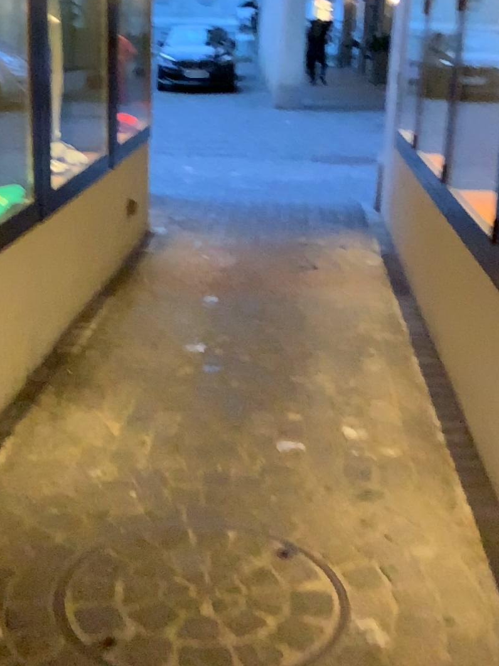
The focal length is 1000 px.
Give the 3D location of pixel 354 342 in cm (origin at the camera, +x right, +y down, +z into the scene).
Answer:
(42, 4, 401)

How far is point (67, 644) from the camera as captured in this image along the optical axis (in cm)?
207

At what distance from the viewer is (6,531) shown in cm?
251

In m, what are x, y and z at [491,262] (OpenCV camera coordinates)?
(0.62, -0.18, 2.58)

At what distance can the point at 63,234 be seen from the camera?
3.94 m

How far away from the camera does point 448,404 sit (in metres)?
3.35

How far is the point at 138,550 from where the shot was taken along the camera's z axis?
2.45 metres

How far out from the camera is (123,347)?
393 centimetres

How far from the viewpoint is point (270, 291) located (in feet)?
15.3

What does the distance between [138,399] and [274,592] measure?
4.09 ft

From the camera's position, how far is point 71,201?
4.07 metres

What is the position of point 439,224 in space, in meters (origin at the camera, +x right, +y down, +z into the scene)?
(0.66, -0.37, 3.47)

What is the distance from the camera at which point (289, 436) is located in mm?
3139
